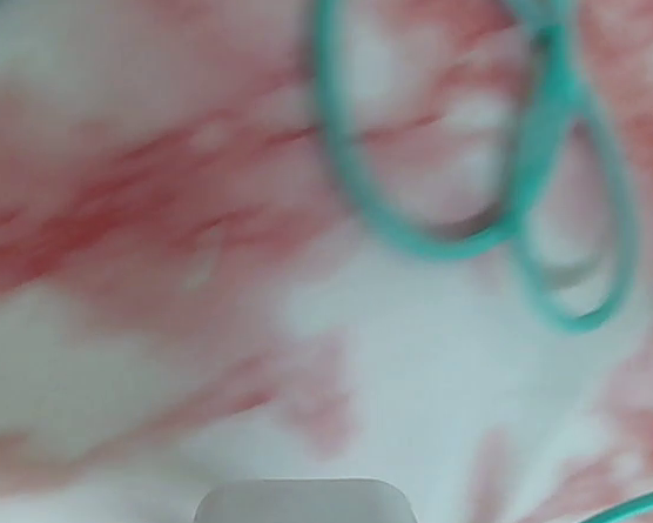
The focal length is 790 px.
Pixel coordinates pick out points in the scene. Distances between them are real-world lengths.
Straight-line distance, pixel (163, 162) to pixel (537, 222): 75 millimeters.
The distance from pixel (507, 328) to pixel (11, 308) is 92 millimeters.
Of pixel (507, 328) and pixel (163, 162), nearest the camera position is pixel (163, 162).
